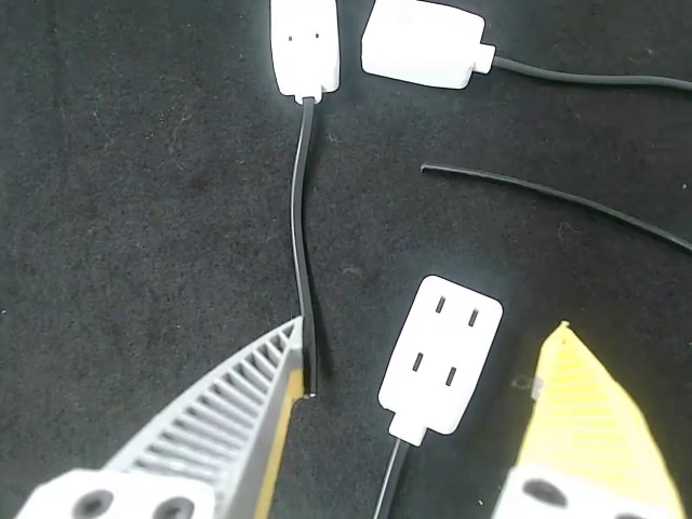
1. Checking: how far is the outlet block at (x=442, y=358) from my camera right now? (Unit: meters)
0.163 meters
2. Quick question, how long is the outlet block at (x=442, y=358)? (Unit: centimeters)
5.5 centimeters
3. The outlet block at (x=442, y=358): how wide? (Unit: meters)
0.029 meters
